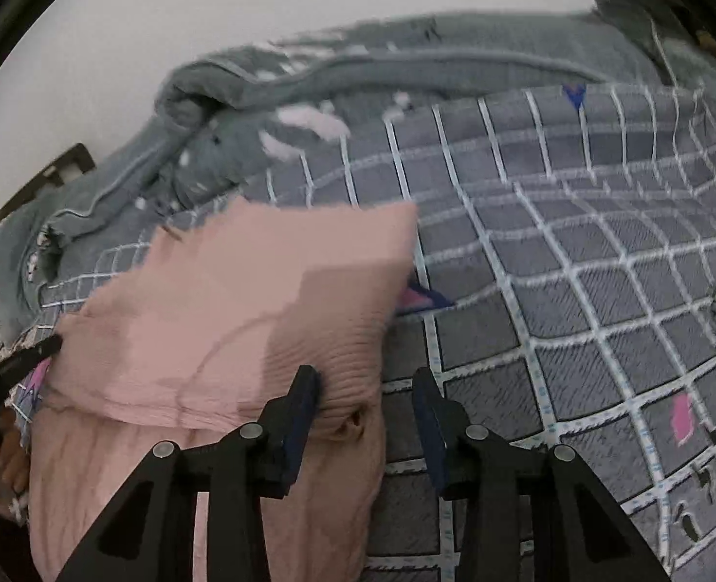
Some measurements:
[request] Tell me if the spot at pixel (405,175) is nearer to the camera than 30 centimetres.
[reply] yes
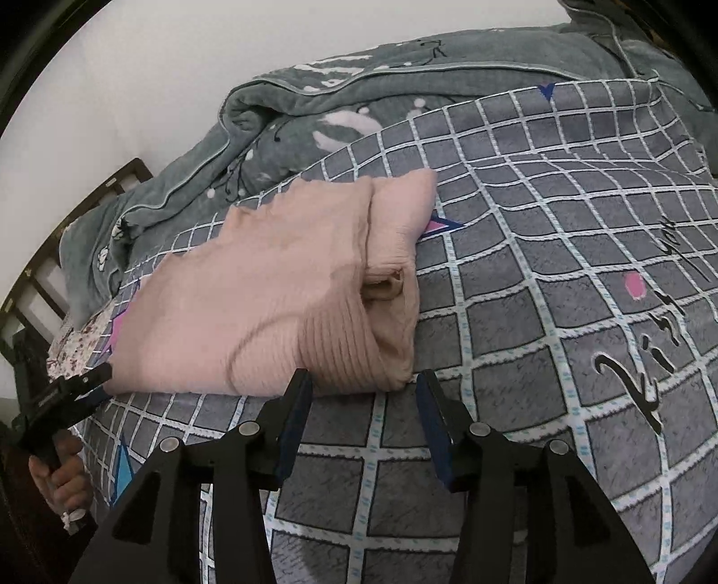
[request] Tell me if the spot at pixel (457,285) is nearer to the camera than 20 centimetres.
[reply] yes
